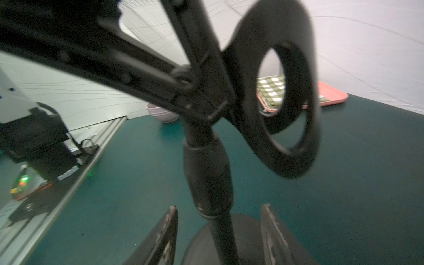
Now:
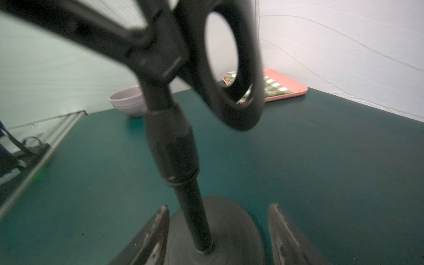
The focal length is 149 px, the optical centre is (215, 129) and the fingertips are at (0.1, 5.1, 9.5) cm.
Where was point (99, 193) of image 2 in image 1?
[135, 193]
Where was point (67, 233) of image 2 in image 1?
[110, 227]
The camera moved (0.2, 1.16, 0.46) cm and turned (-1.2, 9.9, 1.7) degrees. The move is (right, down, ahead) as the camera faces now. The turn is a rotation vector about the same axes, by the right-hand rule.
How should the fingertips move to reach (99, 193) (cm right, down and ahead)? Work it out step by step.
Match in image 1: (135, 193)
Lens distortion: small
Without the rotation = (135, 193) rotated by (1.2, -9.9, -1.7) degrees = (101, 200)
Parallax in y = 200 - 193 = 7 px, too small to triangulate
Depth: about 24.2 cm
Right of the camera: about -19.1 cm
Down from the camera: about 9.6 cm
Offset = (right, down, depth) - fingertips = (-19.1, 9.6, 24.2) - (0.1, 5.1, 9.5) = (-19.2, 4.5, 14.7) cm
If I closed now, would that point be between the fingertips? no
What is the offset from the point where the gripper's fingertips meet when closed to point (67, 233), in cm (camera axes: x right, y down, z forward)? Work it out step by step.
Match in image 1: (110, 227)
Lens distortion: small
Without the rotation = (110, 227) rotated by (1.2, -9.9, -1.7) degrees = (71, 241)
Parallax in y = 241 - 233 = 8 px, too small to triangulate
Depth: about 19.5 cm
Right of the camera: about -19.5 cm
Down from the camera: about 12.7 cm
Offset = (right, down, depth) - fingertips = (-19.5, 12.7, 19.5) - (0.1, 5.1, 9.5) = (-19.6, 7.6, 10.0) cm
If I closed now, would that point be between the fingertips? no
